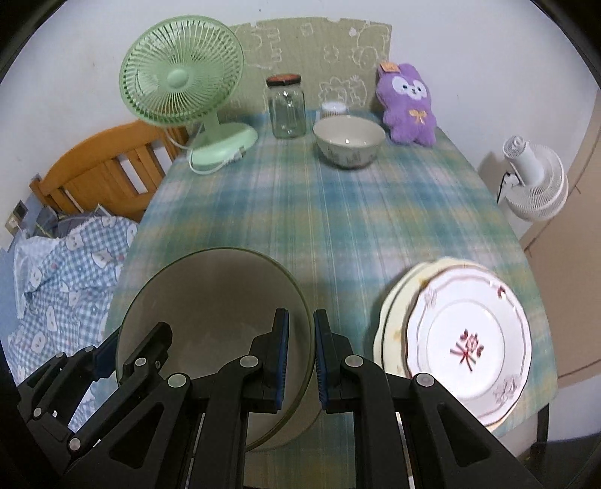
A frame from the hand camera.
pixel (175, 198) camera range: 38.7 cm
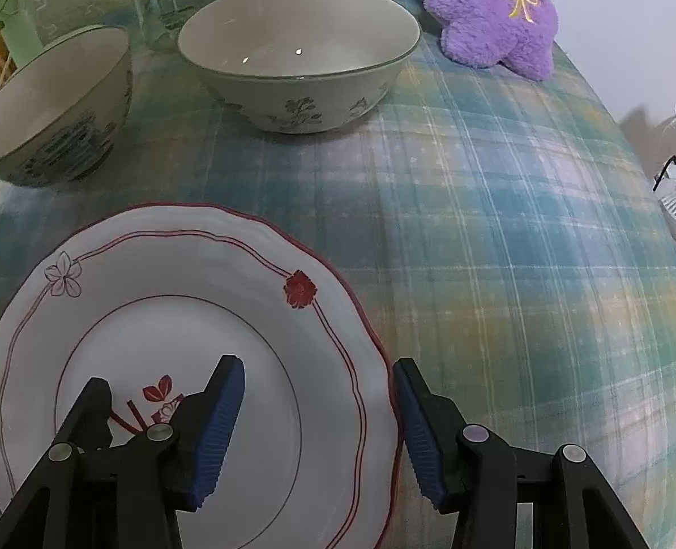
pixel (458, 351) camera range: 15.2 cm
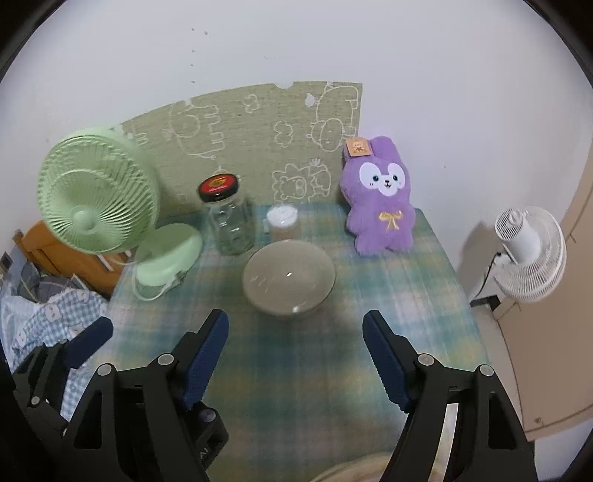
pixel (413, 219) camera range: 38.3 cm
